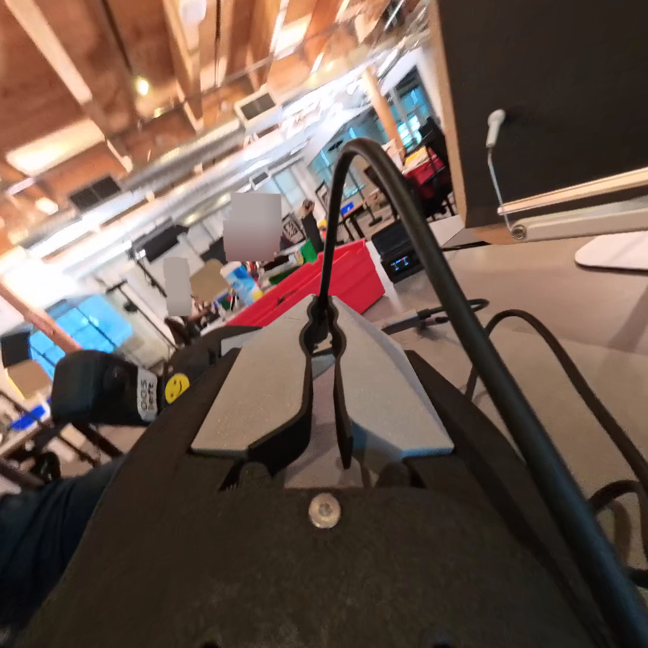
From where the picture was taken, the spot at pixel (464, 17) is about 208 millimetres away.
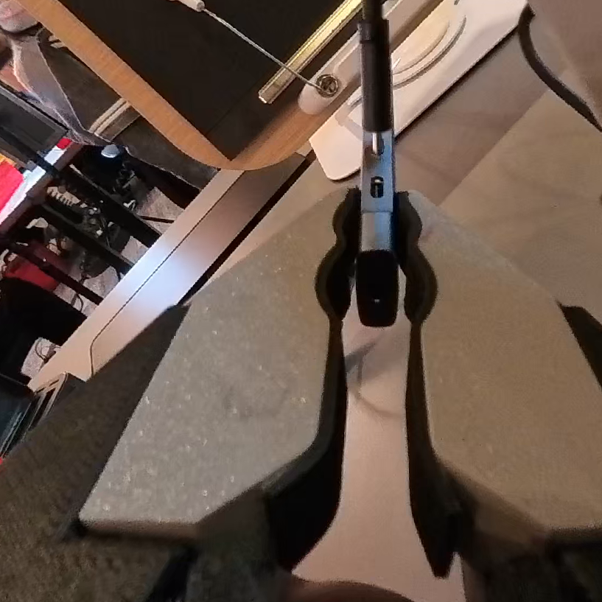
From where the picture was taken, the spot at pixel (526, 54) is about 305 millimetres away.
